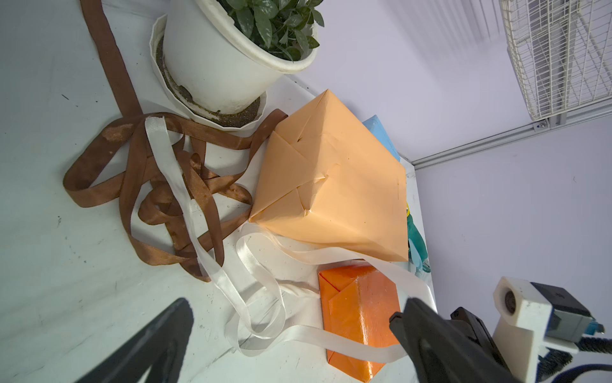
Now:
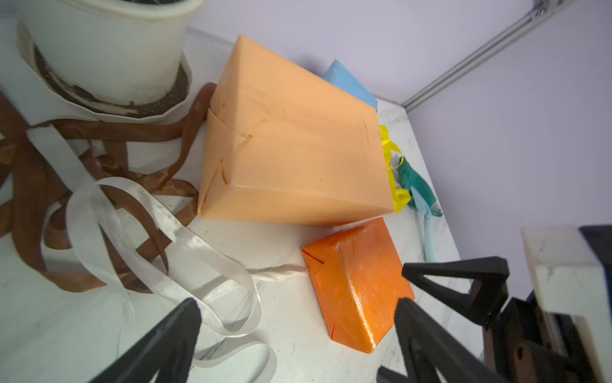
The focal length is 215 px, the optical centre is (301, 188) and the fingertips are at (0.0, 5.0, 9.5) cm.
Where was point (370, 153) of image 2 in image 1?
[398, 207]
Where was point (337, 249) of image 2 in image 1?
[356, 282]
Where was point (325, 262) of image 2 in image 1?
[342, 291]
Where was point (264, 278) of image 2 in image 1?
[288, 290]
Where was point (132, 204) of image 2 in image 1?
[204, 198]
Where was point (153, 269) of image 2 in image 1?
[211, 259]
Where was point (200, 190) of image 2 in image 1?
[256, 200]
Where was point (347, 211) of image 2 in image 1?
[372, 251]
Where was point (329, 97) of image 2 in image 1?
[377, 153]
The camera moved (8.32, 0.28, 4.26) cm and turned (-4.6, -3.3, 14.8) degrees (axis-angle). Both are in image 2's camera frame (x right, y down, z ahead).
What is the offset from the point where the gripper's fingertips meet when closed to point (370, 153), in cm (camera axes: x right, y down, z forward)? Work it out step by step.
In image 1: (398, 207)
Lens distortion: small
Corrected for the turn = (398, 207) rotated by (4.6, 3.3, -14.8) degrees = (413, 162)
Parallax in x = 413 - 370 = 43 px
Pixels from centre = 413 - 301 = 112 px
Depth = (focal length · move right - pixels from centre · move ahead) / parallax = (215 · 8.32 - 112 · 4.26) / 43 = (1788.8 - 477.12) / 43 = 1311.68 / 43 = 30.5 cm
Right of the camera ≈ 9.8 cm
Down from the camera ≈ -4.7 cm
Offset = (right, down, depth) - fingertips = (9.8, -4.7, 30.5) - (0.0, 5.0, 9.5) = (9.8, -9.7, 21.0) cm
Between the fingers? no
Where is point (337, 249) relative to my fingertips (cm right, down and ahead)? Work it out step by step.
In image 1: (356, 282)
Lens distortion: small
Corrected for the turn = (356, 282) rotated by (4.6, 3.3, -14.8) degrees = (387, 246)
Parallax in x = 387 - 337 = 50 px
Pixels from centre = 387 - 301 = 86 px
Depth = (focal length · move right - pixels from centre · move ahead) / parallax = (215 · 8.32 - 86 · 4.26) / 50 = (1788.8 - 366.36) / 50 = 1422.44 / 50 = 28.4 cm
Right of the camera ≈ 4.8 cm
Down from the camera ≈ 7.5 cm
Offset = (right, down, depth) - fingertips = (4.8, 7.5, 28.4) - (0.0, 5.0, 9.5) = (4.8, 2.5, 18.9) cm
Between the fingers? no
